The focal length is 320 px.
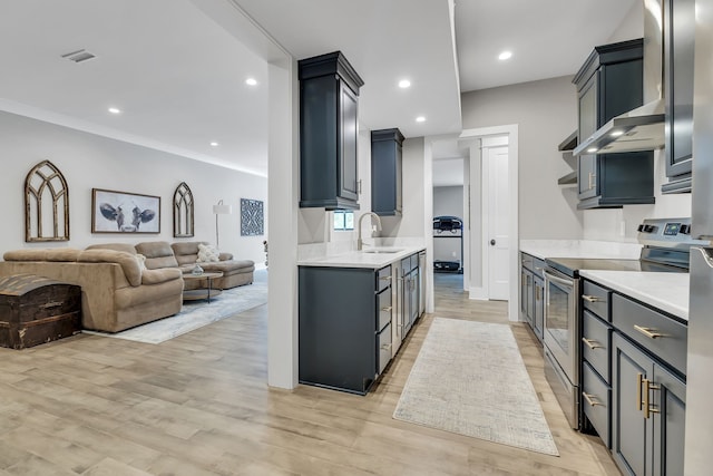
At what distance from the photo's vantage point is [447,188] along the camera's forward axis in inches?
406

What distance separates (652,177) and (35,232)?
708 cm

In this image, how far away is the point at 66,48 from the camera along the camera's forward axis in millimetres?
2889

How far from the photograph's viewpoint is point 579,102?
2857 mm

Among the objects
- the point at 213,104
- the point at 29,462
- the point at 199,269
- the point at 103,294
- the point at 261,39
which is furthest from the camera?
the point at 199,269

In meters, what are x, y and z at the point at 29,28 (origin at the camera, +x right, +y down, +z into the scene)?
(-2.65, -1.70, 2.59)

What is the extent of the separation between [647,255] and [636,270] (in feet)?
2.08

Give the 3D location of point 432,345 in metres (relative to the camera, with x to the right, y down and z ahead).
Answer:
(0.74, 1.04, 3.12)

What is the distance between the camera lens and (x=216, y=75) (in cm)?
345

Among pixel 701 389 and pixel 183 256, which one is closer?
pixel 701 389

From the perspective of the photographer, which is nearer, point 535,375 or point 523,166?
point 535,375

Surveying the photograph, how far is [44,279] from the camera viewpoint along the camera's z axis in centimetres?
339

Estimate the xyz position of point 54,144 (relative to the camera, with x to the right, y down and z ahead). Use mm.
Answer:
(-4507, -1394, 4770)

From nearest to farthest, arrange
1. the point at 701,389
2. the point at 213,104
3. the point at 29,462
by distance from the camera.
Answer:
the point at 701,389, the point at 29,462, the point at 213,104

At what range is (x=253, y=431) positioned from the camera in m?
1.78

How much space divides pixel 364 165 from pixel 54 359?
366cm

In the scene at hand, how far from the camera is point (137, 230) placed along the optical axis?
19.9 ft

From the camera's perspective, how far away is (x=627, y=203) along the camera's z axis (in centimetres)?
240

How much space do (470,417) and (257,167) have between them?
319 inches

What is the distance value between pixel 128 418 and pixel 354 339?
143 cm

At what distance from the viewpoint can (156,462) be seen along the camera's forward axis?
1.54 m

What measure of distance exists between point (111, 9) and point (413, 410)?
11.6ft

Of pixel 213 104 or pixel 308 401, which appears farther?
pixel 213 104
